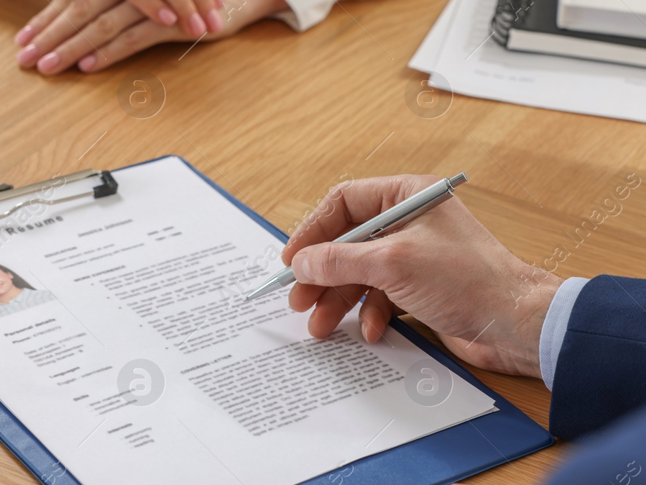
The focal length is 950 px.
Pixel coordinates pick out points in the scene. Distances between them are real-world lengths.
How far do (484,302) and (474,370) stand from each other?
6cm

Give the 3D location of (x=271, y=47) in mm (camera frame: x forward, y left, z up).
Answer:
(1299, 70, 268)

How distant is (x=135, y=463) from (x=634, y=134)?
79 cm

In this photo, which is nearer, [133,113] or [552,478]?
[552,478]

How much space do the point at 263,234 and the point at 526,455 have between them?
1.12 feet

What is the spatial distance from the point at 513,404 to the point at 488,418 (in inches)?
1.5

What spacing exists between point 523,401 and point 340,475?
19 cm

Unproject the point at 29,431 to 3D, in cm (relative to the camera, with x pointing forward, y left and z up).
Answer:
(69, 22, -14)

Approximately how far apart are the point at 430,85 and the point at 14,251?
1.97 feet

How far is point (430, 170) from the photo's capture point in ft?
3.54

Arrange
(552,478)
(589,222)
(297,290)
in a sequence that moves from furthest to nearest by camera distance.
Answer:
(589,222), (297,290), (552,478)

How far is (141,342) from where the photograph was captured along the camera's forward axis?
0.78 meters

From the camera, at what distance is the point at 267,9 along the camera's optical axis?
1332 mm

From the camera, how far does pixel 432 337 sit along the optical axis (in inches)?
33.7

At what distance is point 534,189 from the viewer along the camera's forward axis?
3.51 ft

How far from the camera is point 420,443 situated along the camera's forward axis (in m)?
0.73

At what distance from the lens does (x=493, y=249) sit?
33.7 inches

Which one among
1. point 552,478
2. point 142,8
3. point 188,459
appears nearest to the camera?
point 552,478

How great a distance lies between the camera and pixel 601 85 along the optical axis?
1.26m

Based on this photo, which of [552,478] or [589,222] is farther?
[589,222]

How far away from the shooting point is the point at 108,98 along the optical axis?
115 cm

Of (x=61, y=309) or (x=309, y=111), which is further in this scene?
(x=309, y=111)

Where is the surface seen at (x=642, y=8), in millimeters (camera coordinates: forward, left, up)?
(1261, -418, 307)
